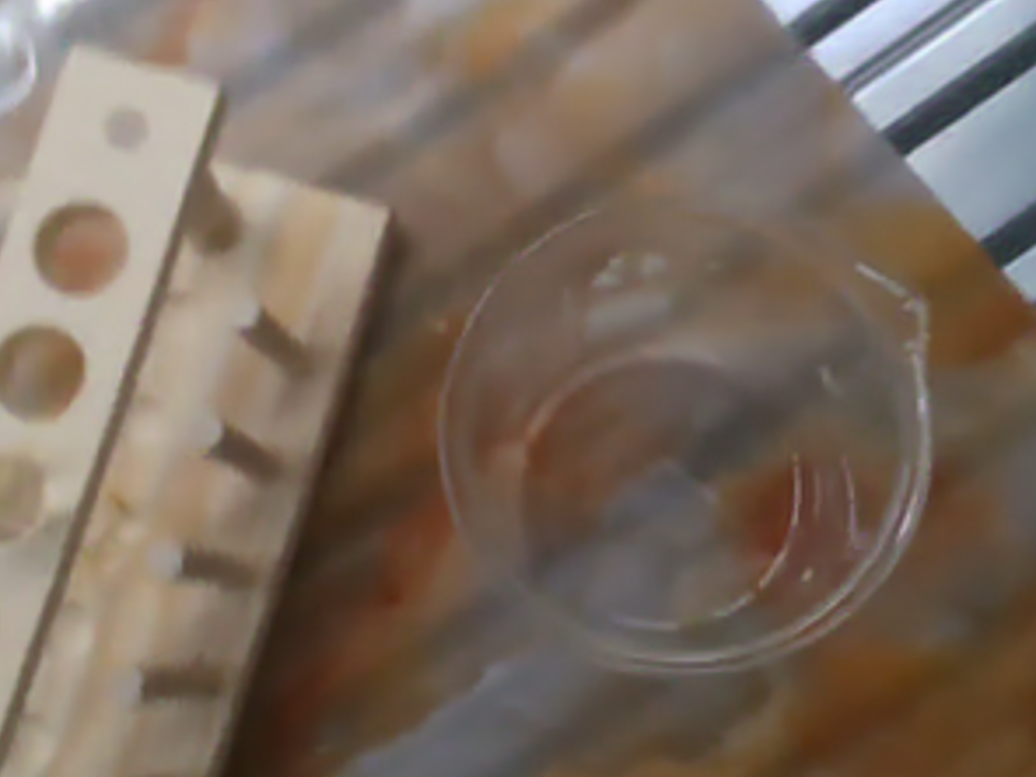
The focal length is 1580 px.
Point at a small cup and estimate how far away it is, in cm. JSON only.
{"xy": [684, 404], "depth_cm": 42.2}
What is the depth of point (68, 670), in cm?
40.9
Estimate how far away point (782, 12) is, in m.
0.438
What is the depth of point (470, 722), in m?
0.414
